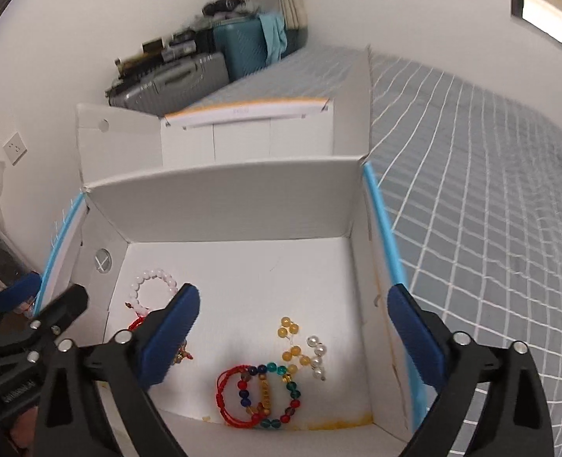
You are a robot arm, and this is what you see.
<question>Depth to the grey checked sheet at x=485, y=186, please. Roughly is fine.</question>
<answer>0.34 m</answer>
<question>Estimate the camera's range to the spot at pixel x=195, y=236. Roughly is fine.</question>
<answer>0.30 m</answer>
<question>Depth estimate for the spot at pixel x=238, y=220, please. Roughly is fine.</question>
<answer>0.27 m</answer>
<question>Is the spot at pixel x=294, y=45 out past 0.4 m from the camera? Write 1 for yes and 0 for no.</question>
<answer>1</answer>
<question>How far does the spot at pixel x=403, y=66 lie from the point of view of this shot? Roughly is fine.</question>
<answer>0.71 m</answer>
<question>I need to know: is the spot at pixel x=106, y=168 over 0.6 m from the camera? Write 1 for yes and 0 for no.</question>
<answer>0</answer>
